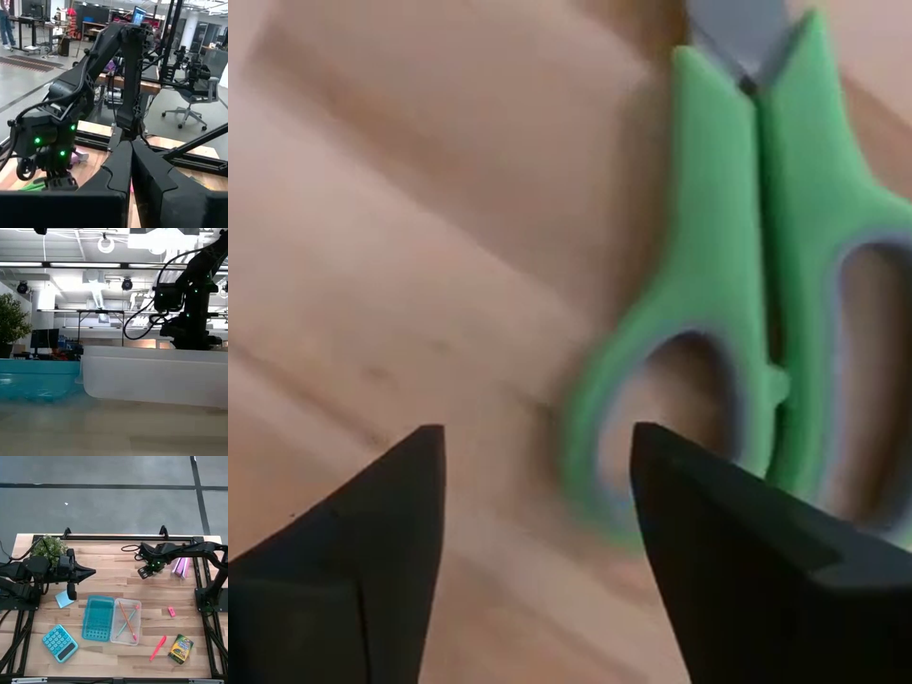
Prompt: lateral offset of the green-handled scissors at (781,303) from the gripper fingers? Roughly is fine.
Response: Right 4 cm.

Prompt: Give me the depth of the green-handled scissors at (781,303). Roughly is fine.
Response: 11 cm.

